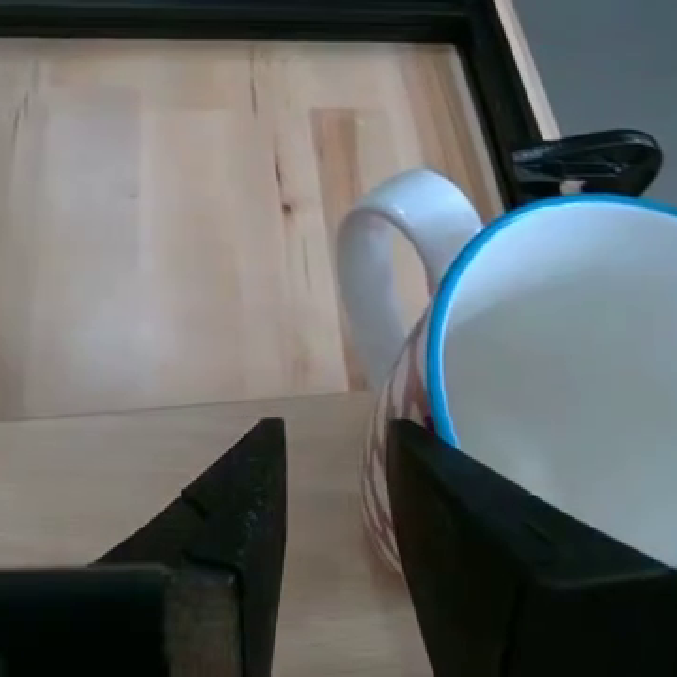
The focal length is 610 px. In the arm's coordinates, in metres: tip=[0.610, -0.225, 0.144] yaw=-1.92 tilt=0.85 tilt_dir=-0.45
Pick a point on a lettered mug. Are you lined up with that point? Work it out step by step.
Lettered mug: at (621, 360)
Going straight down, the gripper lands at: (278, 561)
Gap right in the picture ≈ 0.064 m
Gap up in the picture ≈ 0.025 m
Picture right, in the arm's axes = (cos(yaw), sin(yaw)) = (cos(-1.92), sin(-1.92)) = (-0.342, -0.940)
Picture up, in the arm's axes = (-sin(yaw), cos(yaw)) = (0.940, -0.342)
Move = gap right × picture right + gap up × picture up = 0.064 × (-0.342, -0.940) + 0.025 × (0.940, -0.342) = (0.002, -0.069) m
Goal = tip + move = (0.610, -0.225) + (0.002, -0.069) = (0.612, -0.294) m
Distance to move = √(0.002² + (-0.069)²) = 0.069 m
Lined up (within 0.02 m)? 0.069 ≥ 0.02, so no
